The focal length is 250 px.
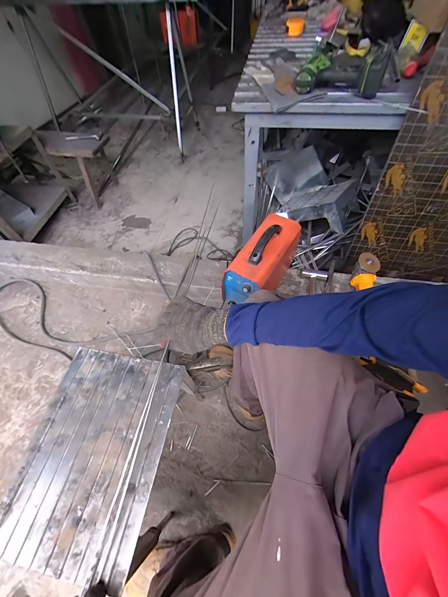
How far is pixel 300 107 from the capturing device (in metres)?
0.723

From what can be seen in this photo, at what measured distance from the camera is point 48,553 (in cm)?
38.7

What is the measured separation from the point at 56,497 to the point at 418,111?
3.934 feet

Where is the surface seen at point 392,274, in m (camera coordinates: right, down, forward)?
(0.719, -0.102, 1.045)

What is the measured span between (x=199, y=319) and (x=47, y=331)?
915 mm

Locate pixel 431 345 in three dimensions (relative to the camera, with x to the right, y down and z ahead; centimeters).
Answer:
(22.6, 5.1, 26.7)

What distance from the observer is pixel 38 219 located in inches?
65.35

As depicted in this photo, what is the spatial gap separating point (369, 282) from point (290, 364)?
627mm

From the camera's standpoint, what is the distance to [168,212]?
1.738 metres

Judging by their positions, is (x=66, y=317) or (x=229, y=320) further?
(x=66, y=317)

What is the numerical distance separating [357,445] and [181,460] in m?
0.582

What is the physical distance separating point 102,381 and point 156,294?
61.3 centimetres

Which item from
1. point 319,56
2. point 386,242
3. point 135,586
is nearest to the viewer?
point 135,586

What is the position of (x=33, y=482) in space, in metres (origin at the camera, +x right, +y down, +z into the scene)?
(-0.340, 0.329, 0.438)

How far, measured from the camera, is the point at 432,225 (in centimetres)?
87.6

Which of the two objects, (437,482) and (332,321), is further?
(332,321)

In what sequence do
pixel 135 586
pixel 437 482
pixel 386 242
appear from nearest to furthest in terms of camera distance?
1. pixel 437 482
2. pixel 135 586
3. pixel 386 242

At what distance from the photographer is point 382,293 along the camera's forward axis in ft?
1.044

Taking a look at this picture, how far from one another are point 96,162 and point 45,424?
2.261m

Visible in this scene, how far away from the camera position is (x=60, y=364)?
0.968m

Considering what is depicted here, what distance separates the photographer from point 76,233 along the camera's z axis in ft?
5.835

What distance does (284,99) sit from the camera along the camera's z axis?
2.394ft
